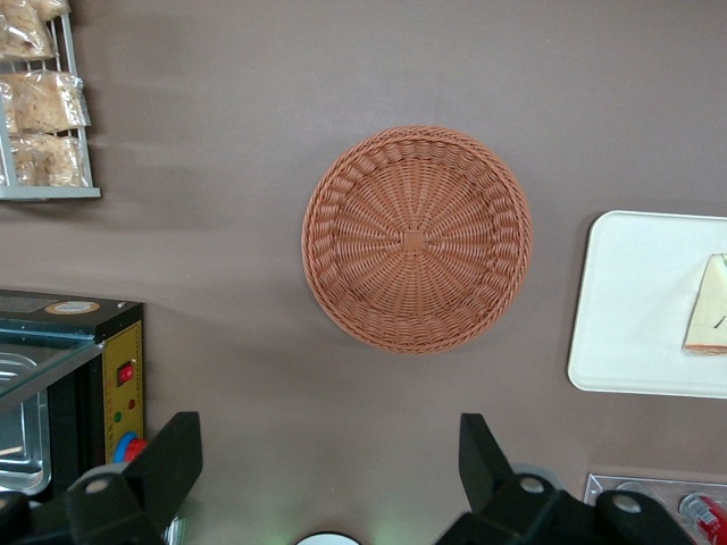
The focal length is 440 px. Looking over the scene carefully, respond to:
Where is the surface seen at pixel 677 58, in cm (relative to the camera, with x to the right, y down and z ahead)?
(40.1, -28.4, 56.6)

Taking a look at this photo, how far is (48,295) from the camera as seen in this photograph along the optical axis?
2.044 feet

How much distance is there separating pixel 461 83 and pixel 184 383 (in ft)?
1.91

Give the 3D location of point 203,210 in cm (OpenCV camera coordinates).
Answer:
(-22.7, -9.5, 61.2)

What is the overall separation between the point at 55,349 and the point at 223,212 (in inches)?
10.26

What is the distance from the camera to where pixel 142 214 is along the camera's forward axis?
61.4 cm

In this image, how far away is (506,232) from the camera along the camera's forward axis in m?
0.58

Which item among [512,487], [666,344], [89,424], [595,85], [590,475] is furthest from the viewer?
[590,475]

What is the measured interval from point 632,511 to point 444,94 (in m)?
0.57

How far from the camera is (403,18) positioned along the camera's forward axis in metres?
0.56

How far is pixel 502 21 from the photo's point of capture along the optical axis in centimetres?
56.0

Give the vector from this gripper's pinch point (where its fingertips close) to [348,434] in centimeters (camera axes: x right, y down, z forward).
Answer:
(-1.6, 18.8, 51.6)

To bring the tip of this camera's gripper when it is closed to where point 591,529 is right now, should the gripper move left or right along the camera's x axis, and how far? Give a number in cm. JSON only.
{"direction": "right", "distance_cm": 6.2}

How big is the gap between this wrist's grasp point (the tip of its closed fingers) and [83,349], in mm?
463

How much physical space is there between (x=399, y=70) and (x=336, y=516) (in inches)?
26.56

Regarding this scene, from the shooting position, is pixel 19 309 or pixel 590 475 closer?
pixel 19 309

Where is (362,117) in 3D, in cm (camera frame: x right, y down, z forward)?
(-0.5, -21.4, 58.5)

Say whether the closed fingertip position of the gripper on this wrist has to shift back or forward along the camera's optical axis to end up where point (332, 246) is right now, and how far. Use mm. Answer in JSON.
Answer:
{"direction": "forward", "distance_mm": 440}

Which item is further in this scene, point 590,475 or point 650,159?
point 590,475

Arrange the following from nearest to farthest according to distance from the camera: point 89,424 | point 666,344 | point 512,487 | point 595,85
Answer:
point 512,487
point 89,424
point 595,85
point 666,344

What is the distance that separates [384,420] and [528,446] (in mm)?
228

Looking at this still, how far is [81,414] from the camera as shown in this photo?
0.53 meters

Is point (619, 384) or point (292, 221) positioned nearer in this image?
point (292, 221)

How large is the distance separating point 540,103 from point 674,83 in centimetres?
17.4

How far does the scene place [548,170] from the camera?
1.957 feet

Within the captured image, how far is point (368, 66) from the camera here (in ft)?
1.88

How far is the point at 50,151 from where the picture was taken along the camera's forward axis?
1.819ft
